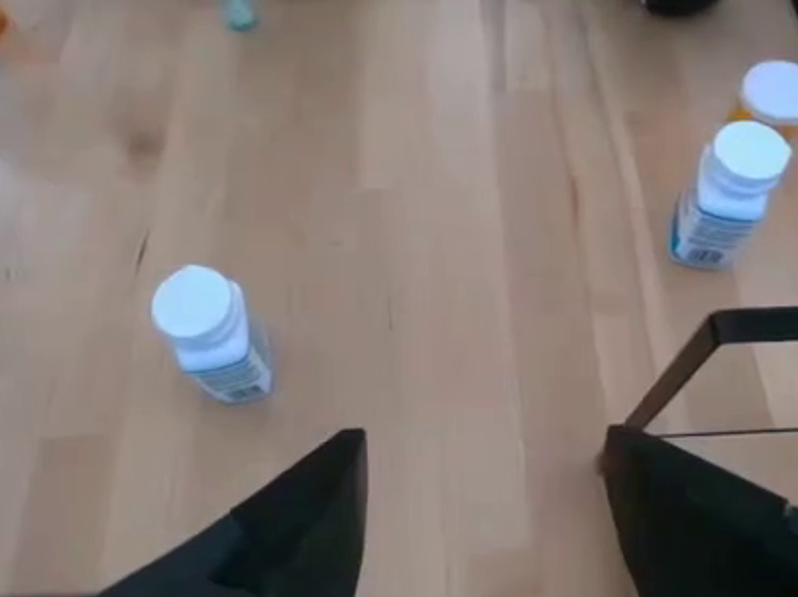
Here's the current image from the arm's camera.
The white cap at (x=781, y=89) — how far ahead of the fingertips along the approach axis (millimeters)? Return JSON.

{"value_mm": 305}

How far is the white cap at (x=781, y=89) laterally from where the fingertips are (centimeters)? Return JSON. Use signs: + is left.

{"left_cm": -19.2}

